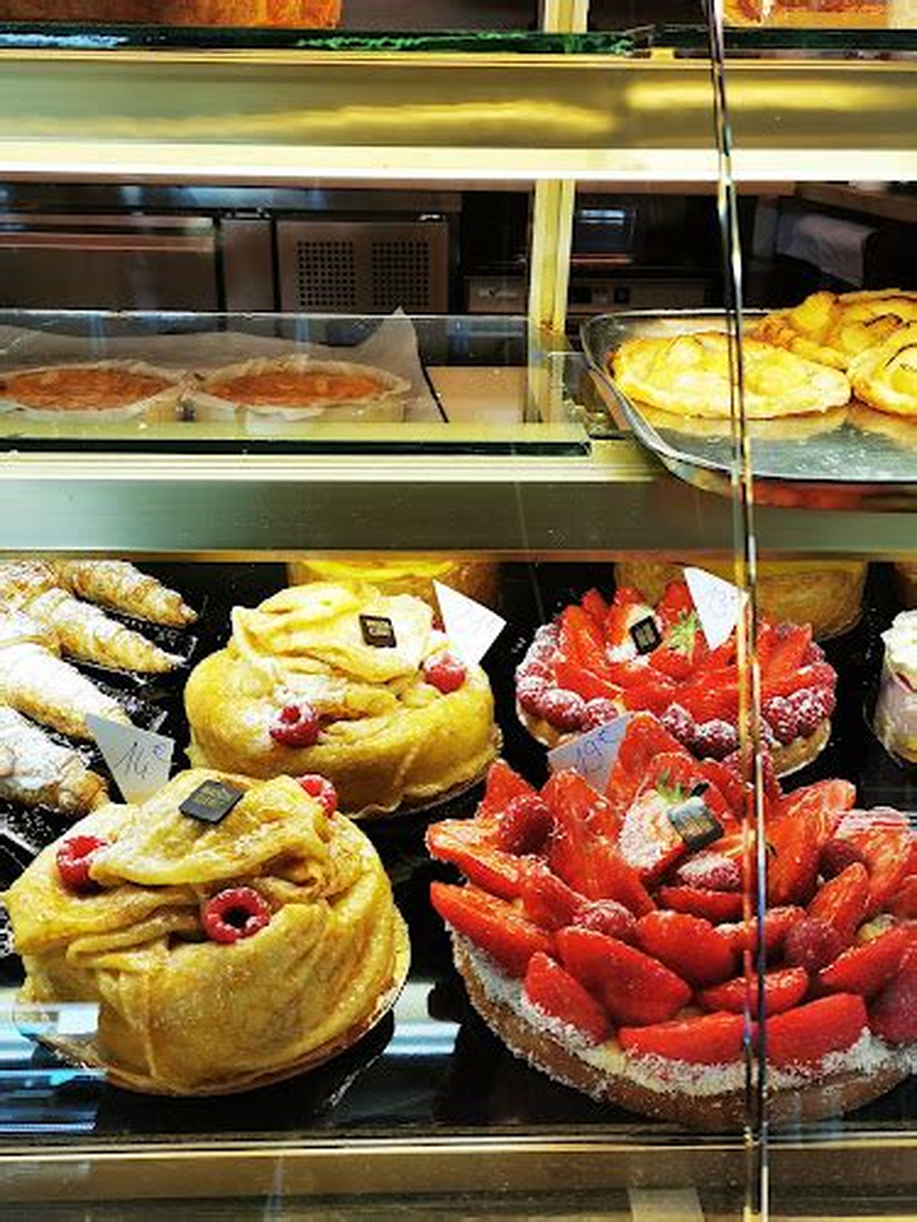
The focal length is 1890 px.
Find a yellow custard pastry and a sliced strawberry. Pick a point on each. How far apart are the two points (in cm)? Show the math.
Yellow custard pastry: pixel (343, 697), depth ≈ 89.1 cm
Sliced strawberry: pixel (622, 976), depth ≈ 72.2 cm
Difference in the image plane ≈ 15.3 cm
Depth difference = 89.1 − 72.2 = 16.9 cm
Total distance = √(difference in the image plane² + depth difference²) = √(15.3² + 16.9²) = 22.8 cm
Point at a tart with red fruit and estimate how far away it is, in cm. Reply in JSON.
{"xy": [671, 678], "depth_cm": 92.0}
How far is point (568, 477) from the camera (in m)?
0.69
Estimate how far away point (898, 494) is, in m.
0.69
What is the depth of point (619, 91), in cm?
65.1
